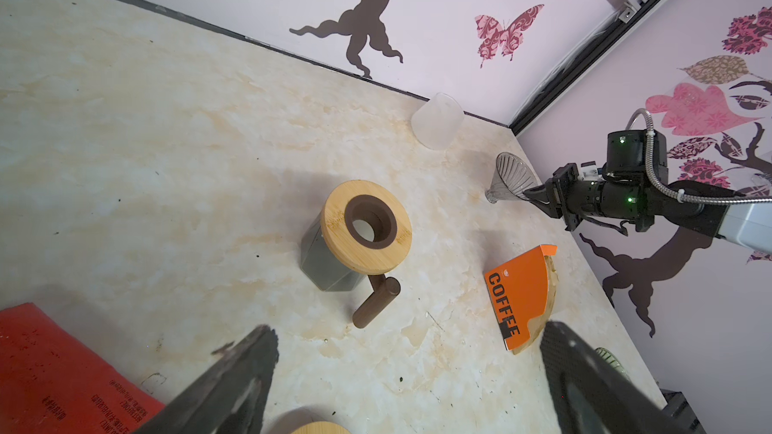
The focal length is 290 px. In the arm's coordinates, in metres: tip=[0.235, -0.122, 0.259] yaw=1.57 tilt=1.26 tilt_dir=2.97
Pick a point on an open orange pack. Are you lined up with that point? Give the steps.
Open orange pack: at (521, 290)
Where the gripper would land if it went straight down: (266, 423)
Gap right in the image ≈ 0.313 m
Gap up in the image ≈ 0.155 m
Image right, in the arm's axes = (cos(yaw), sin(yaw)) = (cos(1.57), sin(1.57)) = (0.001, 1.000)
Image up, in the arm's axes = (-sin(yaw), cos(yaw)) = (-1.000, 0.001)
Move = gap right × image right + gap up × image up = 0.313 × (0.001, 1.000) + 0.155 × (-1.000, 0.001) = (-0.155, 0.313) m
New position = tip + move = (0.235, -0.122) + (-0.155, 0.313) = (0.080, 0.191) m
Distance to move = √((-0.155)² + 0.313²) = 0.349 m
Lined up (within 0.02 m)? 0.349 ≥ 0.02, so no
